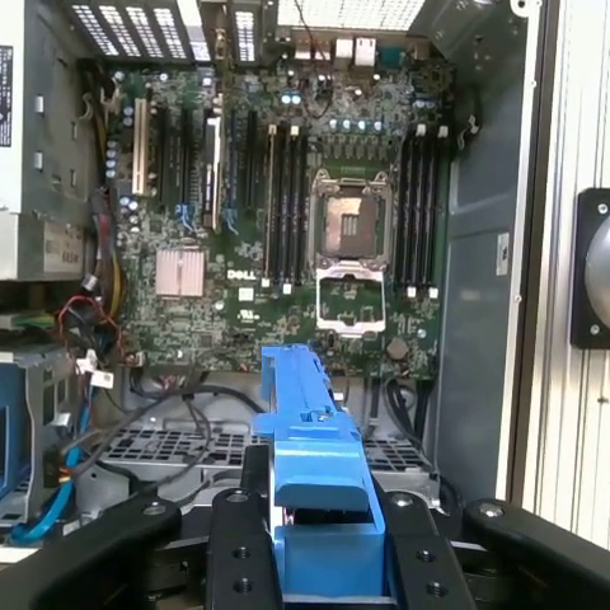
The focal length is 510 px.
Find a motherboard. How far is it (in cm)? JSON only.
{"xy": [280, 191], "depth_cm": 47.6}
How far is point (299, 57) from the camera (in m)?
0.455
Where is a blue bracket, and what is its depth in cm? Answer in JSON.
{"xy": [322, 475], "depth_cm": 10.5}
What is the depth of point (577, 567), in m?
0.090
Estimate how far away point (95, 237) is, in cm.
48.2
